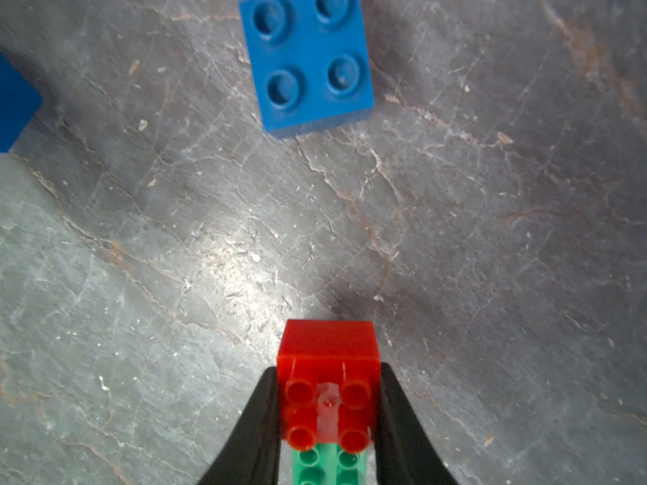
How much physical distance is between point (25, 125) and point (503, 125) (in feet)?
0.668

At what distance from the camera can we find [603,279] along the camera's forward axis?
11.5 cm

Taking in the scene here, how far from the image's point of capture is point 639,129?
103 mm

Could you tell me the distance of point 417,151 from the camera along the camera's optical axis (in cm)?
11.1

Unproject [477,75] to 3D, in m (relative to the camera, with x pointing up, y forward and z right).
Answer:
(0.061, 0.104, 0.060)

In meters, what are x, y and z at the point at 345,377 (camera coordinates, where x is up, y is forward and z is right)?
(-0.038, 0.083, 0.007)

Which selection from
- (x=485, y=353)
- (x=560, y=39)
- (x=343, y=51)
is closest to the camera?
(x=343, y=51)

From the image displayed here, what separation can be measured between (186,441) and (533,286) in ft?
0.596

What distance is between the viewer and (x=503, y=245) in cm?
11.5

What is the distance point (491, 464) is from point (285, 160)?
16.6 centimetres

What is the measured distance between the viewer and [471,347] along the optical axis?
0.407 feet

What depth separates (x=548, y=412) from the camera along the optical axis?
5.01 inches

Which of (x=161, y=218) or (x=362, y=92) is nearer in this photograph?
(x=362, y=92)

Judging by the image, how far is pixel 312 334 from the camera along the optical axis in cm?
9.4

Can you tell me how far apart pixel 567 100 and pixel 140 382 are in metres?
0.224

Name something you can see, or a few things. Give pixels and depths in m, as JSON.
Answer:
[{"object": "small red studded brick", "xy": [328, 348], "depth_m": 0.088}]

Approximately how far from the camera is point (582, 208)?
0.110m
